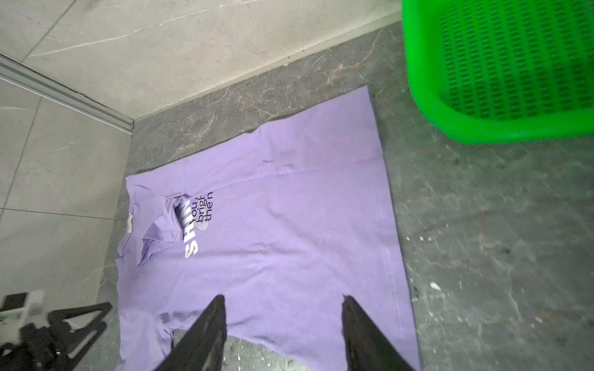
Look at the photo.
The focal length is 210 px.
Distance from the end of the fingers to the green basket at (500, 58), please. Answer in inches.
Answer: around 13.0 inches
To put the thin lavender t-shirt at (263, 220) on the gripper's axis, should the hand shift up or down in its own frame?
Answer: down
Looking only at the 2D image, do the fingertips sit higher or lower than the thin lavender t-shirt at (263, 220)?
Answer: lower
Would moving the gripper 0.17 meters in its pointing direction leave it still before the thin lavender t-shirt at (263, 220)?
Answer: yes
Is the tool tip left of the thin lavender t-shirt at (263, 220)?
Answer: no
